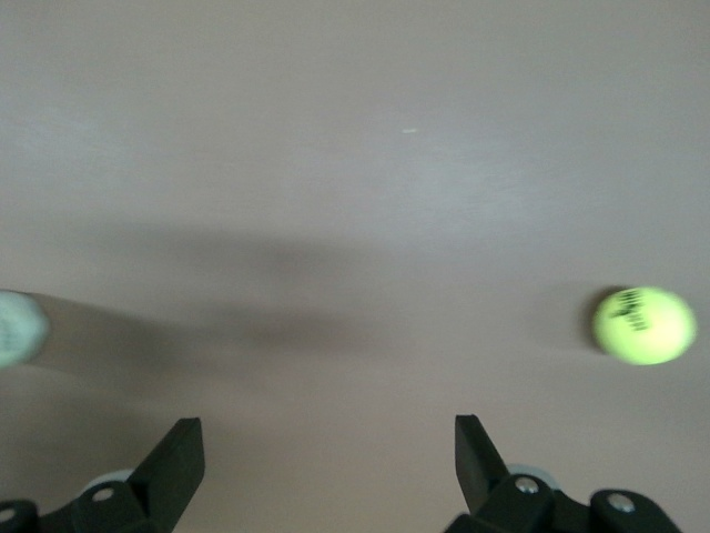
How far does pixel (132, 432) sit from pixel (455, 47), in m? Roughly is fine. about 0.48 metres
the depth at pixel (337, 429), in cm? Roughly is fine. about 42 centimetres
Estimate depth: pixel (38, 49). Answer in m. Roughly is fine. about 0.39 metres
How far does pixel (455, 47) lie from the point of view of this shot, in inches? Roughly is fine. about 15 inches
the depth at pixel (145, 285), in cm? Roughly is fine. about 41 centimetres
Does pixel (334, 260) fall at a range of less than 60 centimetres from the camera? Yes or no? yes
